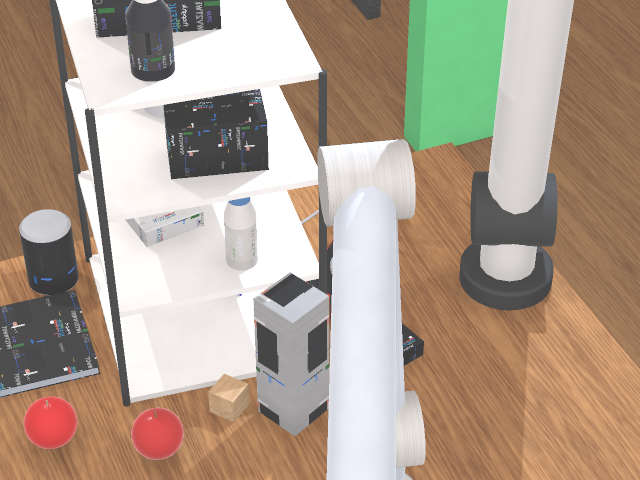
[request] Pixel column 233, row 303 and the box at column 217, row 135: distance?
[reply] I'd say 0.39m.
[request] What's the straight distance from the block at column 229, row 397 over to the bottle at column 240, row 234?
[reply] Roughly 0.22m in a straight line.
[request] Camera-to-bottle at column 240, row 234 range?
[reply] 1.90m or so.
[request] Distance of pixel column 226, row 399 from the lens?
[reply] I'd estimate 1.94m.
[request] Looking at this photo, is pixel column 444, row 110 farther from the camera than the block at column 229, row 397? True or false?
[reply] true
[request] Check: the box at column 217, row 135 nearer than 4.4m to camera? True or false?
[reply] true
[request] Is pixel column 595, row 266 or is the can at column 49, row 251 the farther one from the camera?
[reply] I think pixel column 595, row 266.
[request] Give the depth of pixel column 205, row 323 relative to the camera.
[reply] Roughly 2.10m.
